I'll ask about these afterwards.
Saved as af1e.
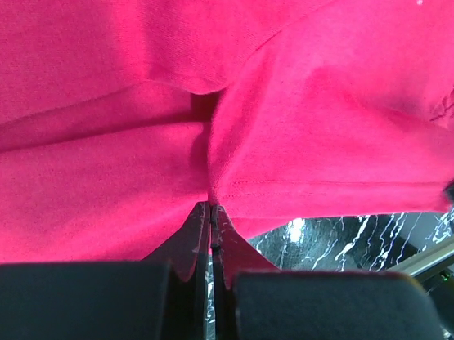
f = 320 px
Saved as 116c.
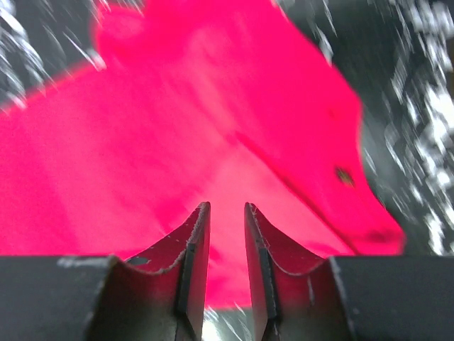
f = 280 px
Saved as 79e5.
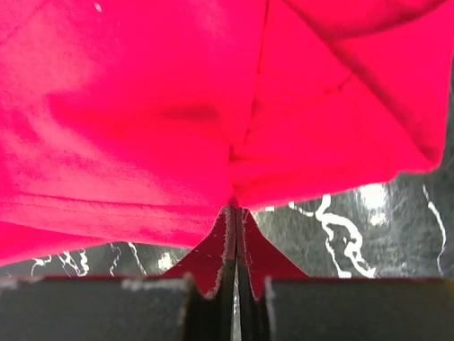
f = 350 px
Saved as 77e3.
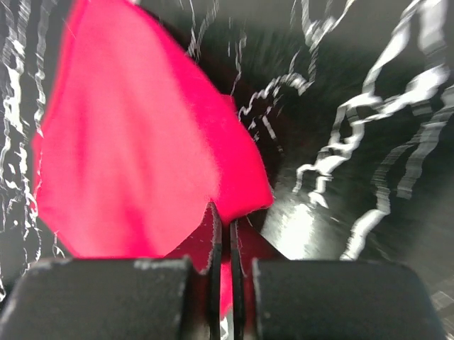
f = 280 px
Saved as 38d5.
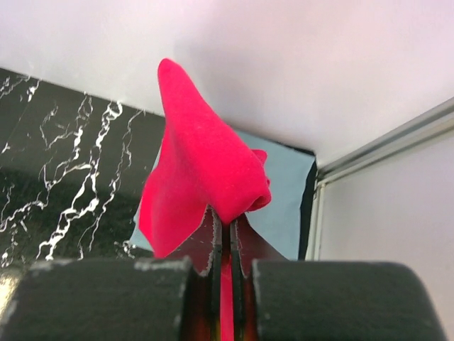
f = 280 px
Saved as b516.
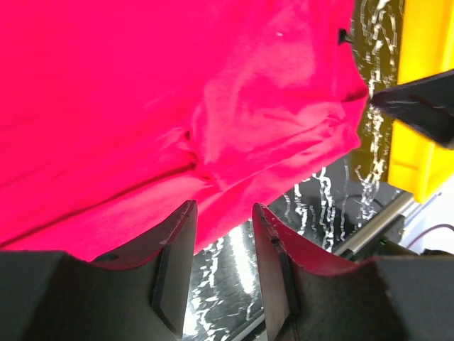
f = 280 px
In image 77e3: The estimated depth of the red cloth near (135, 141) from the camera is 23.0 cm.
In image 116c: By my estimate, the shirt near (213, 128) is 31.8 cm from the camera.
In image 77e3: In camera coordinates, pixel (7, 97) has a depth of 29.3 cm.
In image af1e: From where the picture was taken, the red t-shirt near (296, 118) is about 16.1 cm away.
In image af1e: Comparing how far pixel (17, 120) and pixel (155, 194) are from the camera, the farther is pixel (155, 194).
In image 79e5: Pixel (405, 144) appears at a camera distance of 14.7 cm.
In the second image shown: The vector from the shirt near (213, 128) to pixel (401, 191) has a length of 20.8 cm.
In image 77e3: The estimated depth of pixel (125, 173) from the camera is 24.2 cm.
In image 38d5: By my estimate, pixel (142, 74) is 40.3 cm from the camera.
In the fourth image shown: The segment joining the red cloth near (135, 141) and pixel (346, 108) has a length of 16.3 cm.
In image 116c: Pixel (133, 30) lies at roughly 31.4 cm from the camera.
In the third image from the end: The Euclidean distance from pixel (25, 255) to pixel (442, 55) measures 45.0 cm.
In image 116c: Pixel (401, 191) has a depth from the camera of 27.5 cm.
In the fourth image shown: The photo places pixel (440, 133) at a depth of 16.6 cm.
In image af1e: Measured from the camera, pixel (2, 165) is 11.1 cm away.
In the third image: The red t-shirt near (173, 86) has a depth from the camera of 17.3 cm.
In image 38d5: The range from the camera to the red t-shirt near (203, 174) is 13.6 cm.
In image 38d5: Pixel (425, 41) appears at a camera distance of 25.9 cm.
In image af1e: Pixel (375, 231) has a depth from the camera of 30.1 cm.
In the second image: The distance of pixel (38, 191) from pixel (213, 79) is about 33.7 cm.
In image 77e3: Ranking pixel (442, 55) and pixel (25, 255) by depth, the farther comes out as pixel (25, 255).
